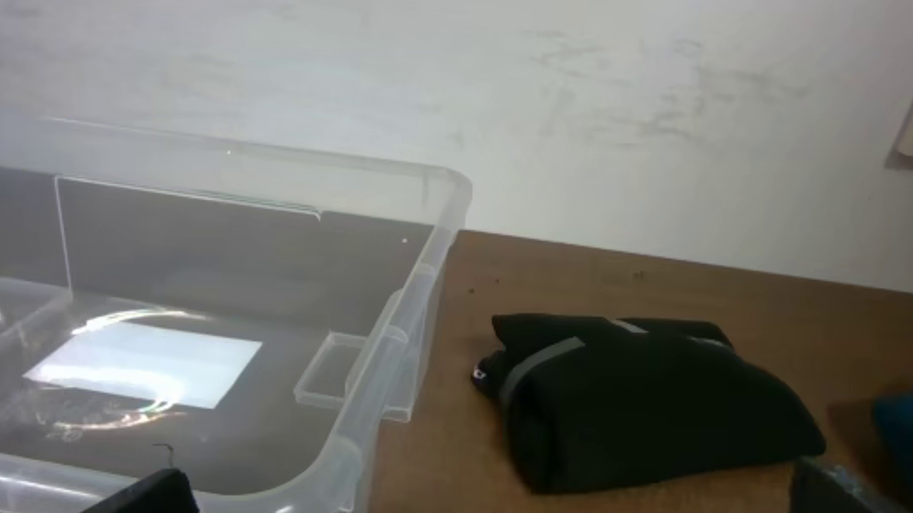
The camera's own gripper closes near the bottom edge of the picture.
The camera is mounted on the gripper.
1. How far is the container located at <174, 283> from the end effector fingertips?
1. 623 mm 2. 399 mm
2. 399 mm
